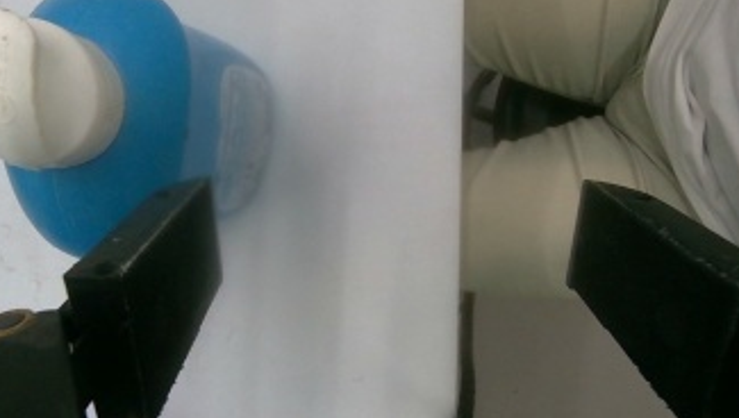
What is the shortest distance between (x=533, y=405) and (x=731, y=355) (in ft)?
3.526

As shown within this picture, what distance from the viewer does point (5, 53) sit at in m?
0.094

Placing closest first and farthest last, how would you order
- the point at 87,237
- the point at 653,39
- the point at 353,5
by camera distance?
the point at 87,237
the point at 353,5
the point at 653,39

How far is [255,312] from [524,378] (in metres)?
0.863

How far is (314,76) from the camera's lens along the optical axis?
0.288 m

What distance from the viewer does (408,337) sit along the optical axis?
1.017 feet

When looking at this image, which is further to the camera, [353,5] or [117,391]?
[353,5]

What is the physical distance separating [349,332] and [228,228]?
0.098 m

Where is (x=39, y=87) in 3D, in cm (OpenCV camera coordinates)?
(-6.8, -2.5, 9.8)

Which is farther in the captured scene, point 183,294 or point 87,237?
point 87,237

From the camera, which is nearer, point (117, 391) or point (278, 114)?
point (117, 391)

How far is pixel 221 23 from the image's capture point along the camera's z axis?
282mm

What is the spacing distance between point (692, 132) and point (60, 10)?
1.338 feet

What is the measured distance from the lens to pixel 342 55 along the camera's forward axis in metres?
0.287

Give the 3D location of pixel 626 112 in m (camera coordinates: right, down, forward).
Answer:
(0.226, -0.086, 0.442)

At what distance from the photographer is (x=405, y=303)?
307 millimetres

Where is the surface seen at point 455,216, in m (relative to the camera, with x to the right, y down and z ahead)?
(0.052, 0.005, 0.302)

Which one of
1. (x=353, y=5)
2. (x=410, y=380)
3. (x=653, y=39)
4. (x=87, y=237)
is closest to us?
(x=87, y=237)

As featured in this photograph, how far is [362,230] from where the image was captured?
0.300 metres

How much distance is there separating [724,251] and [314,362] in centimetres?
26.5

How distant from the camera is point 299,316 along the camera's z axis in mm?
306

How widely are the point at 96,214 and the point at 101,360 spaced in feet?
0.205

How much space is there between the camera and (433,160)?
0.974ft
